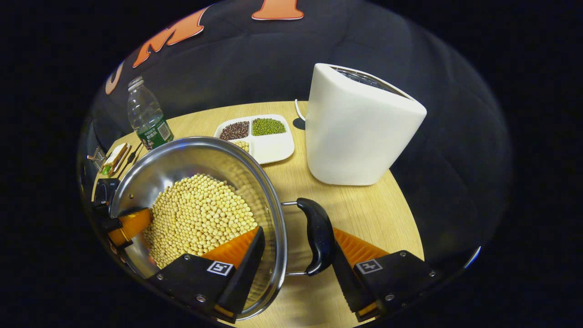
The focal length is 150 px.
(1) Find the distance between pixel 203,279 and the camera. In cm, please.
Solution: I'd say 5.0 cm.
